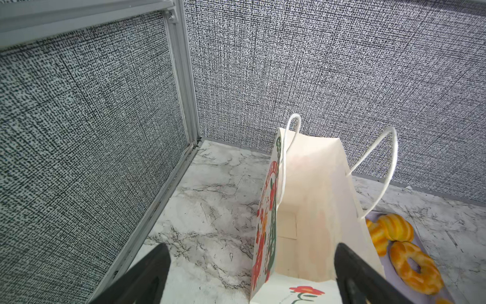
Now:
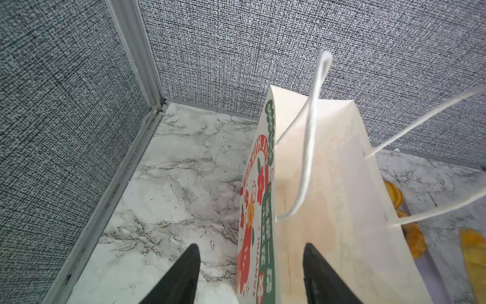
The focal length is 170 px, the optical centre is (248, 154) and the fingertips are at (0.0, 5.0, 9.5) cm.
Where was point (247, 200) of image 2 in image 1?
[262, 216]
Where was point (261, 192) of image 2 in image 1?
[272, 202]
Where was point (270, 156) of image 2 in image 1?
[278, 172]
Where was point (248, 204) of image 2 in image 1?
[263, 218]
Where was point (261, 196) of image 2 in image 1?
[272, 206]
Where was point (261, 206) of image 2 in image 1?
[272, 213]
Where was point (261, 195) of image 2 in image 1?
[271, 205]
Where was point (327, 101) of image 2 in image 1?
[321, 139]
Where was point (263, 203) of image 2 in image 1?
[273, 211]
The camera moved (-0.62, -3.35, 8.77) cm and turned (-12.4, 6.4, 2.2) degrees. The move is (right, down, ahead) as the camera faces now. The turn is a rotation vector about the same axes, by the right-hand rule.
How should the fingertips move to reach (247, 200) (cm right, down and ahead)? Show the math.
Same point in image 1: (262, 216)
Lens distortion: small, but non-square pixels can throw off triangulation
Depth by eye ≈ 26.1 cm
Right of the camera ≈ -0.1 cm
Down from the camera ≈ 6.6 cm
Offset = (right, down, depth) - fingertips = (-0.1, 6.6, 26.1) - (0.0, 5.0, 9.5) = (-0.1, 1.6, 16.6) cm
Is that point where the fingertips would close? no
